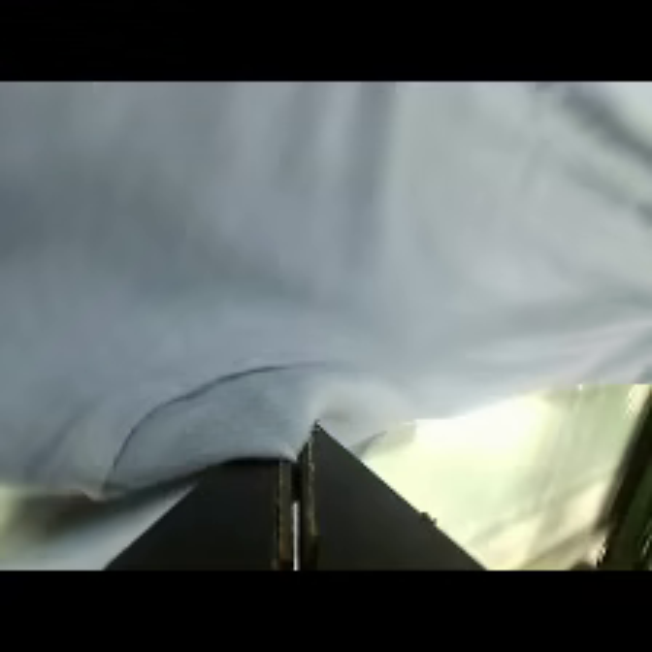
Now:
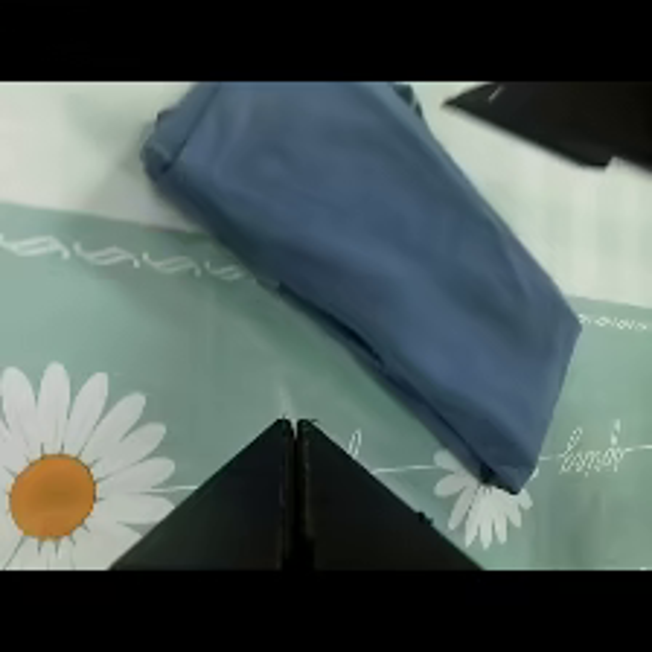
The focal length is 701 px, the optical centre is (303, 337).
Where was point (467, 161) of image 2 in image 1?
out of view
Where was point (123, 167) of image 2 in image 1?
out of view
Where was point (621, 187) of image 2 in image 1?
out of view
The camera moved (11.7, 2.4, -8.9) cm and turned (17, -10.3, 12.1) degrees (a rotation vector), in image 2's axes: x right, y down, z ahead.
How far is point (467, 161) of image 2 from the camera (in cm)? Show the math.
In image 1: out of view, so can't triangulate
Estimated depth ~ 50.8 cm
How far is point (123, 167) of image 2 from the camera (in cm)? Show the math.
In image 1: out of view, so can't triangulate
Estimated depth ~ 34.4 cm
